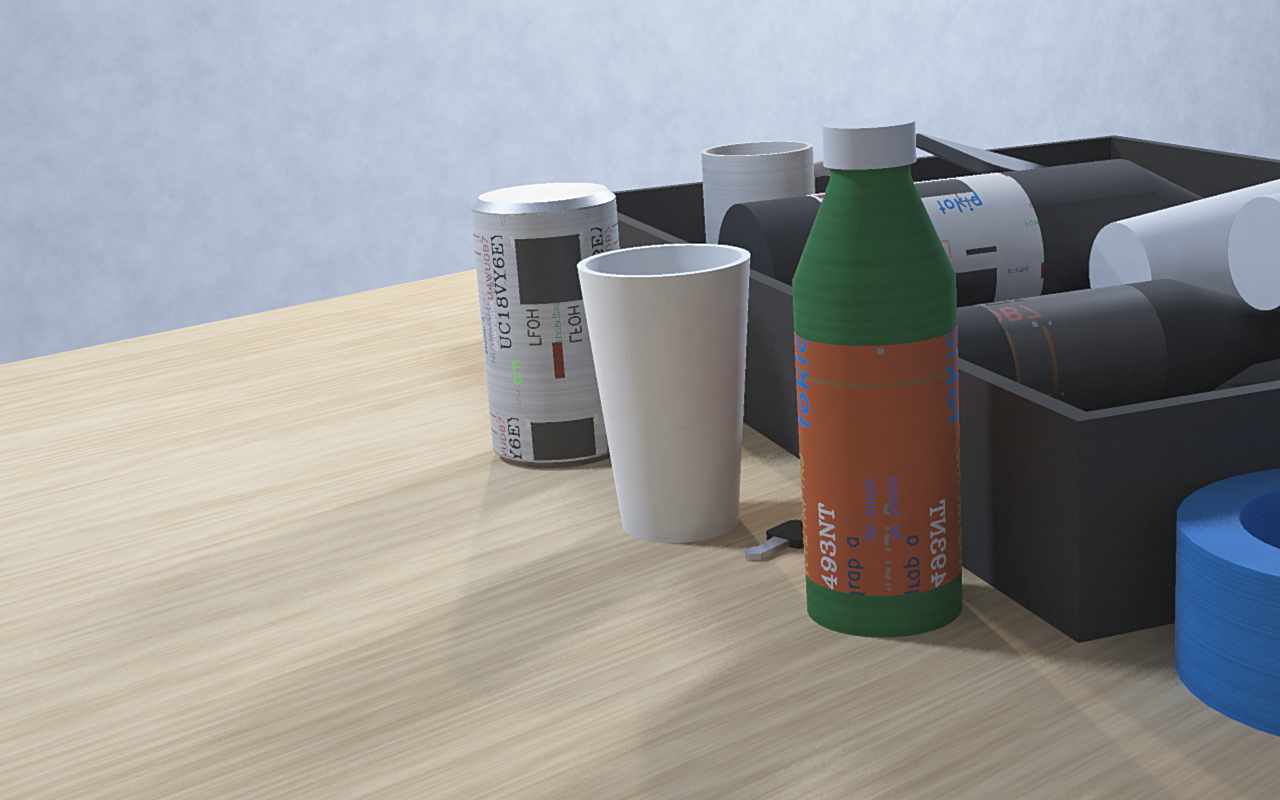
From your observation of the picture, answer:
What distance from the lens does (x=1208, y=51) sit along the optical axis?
4.209 m

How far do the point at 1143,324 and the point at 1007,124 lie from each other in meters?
3.247

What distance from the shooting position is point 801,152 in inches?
40.70

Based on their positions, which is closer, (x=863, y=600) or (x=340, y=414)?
(x=863, y=600)

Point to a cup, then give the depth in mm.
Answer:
(671, 383), 651 mm

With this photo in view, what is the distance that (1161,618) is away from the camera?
0.565m

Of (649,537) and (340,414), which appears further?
(340,414)

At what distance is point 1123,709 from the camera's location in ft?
1.669

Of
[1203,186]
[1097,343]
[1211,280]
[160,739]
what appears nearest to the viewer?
[160,739]

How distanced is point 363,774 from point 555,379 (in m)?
0.294

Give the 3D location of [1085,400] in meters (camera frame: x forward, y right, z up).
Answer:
(0.755, 0.196, 0.000)

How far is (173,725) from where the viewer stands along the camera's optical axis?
1.781ft

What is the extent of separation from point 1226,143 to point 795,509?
3.929 meters

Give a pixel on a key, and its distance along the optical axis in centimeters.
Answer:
(778, 540), 66.1 centimeters

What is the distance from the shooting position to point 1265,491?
0.543 m

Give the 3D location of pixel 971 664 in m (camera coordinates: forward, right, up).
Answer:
(0.547, 0.106, -0.084)

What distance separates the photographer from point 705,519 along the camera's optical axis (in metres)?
0.673

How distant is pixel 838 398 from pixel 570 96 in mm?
2782

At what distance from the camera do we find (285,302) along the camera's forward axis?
9.959 ft
